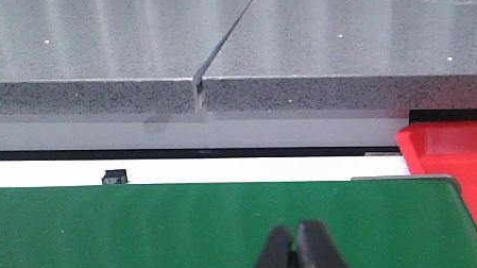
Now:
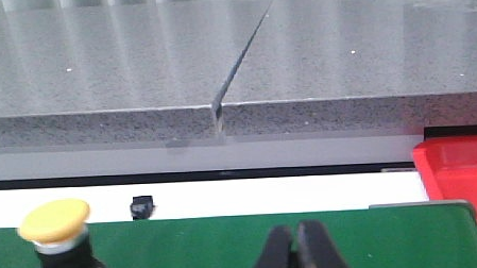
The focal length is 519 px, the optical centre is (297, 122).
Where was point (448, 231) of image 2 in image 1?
[432, 204]
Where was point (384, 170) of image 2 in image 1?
[367, 154]
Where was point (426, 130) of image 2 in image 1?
[411, 113]
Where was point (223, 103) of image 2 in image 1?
[205, 77]
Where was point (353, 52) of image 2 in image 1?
[340, 36]
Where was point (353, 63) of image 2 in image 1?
[340, 45]
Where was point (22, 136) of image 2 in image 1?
out of view
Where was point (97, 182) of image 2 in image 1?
[69, 156]
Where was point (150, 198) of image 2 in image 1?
[124, 172]
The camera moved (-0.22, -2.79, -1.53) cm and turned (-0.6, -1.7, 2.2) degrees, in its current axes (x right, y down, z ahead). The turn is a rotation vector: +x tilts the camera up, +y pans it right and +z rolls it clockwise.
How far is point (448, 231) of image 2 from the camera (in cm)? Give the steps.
In image 1: (432, 204)
Lens distortion: small
With the camera's turn undone = (432, 204) rotated by (0.6, 1.7, -2.2) degrees = (451, 194)
Disparity in y = 194 - 231 = -37 px
Pixels from centre = 194 - 122 = 72 px
Depth = (focal length × move down - pixels from centre × move ahead) / disparity = (519 × (-2.79) - 72 × (-1.53)) / (-37) = (-1448.01 - (-110.16)) / (-37) = -1337.85 / (-37) = 36.2 cm
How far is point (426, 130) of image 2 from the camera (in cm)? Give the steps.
In image 1: (411, 113)
Lens distortion: small
With the camera's turn undone = (411, 113) rotated by (0.6, 1.7, -2.2) degrees = (427, 103)
Disparity in y = 103 - 130 = -27 px
Pixels from centre = 103 - 122 = -19 px
Depth = (focal length × move down - pixels from centre × move ahead) / disparity = (519 × (-2.79) - (-19) × (-1.53)) / (-27) = (-1448.01 - 29.07) / (-27) = -1477.08 / (-27) = 54.7 cm
